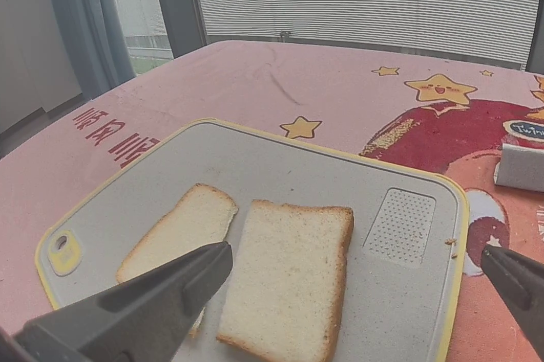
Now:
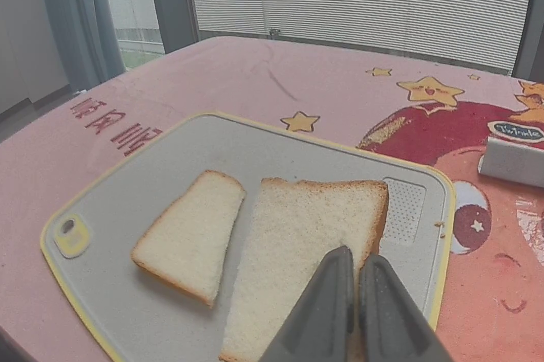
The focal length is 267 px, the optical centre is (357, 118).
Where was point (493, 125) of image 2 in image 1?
[508, 124]
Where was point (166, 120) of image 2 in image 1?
[164, 129]
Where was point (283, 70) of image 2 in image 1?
[285, 74]
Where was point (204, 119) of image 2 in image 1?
[202, 127]
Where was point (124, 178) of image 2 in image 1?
[118, 190]
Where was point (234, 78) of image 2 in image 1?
[235, 83]
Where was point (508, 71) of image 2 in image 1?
[522, 65]
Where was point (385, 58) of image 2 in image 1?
[393, 57]
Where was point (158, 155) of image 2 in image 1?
[152, 166]
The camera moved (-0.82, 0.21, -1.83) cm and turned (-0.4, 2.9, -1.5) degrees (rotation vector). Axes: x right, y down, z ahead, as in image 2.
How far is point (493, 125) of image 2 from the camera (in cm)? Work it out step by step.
In image 1: (508, 124)
Lens distortion: too large to triangulate
Estimated depth ≈ 25.9 cm
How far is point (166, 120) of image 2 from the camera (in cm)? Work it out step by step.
In image 1: (164, 129)
Lens distortion: too large to triangulate
Estimated depth ≈ 24.9 cm
